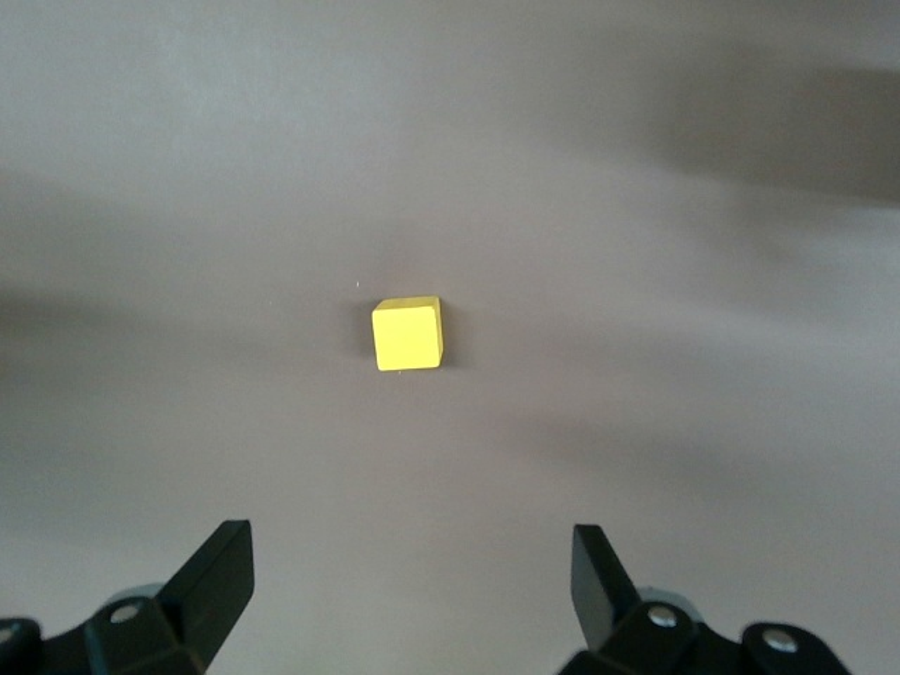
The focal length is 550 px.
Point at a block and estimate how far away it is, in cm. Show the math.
Position in the image: (407, 333)
Endpoints: (373, 336), (442, 331)
Size in the image = sqrt((442 - 373)^2 + (336 - 331)^2) = 69 px
Actual size ≈ 5.4 cm
Distance from the camera = focal length * actual size / size in the image = 550 * 5.4 / 69 = 43.0 cm
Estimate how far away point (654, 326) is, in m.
0.463
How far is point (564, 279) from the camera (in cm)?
45.6
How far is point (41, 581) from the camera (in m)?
0.562
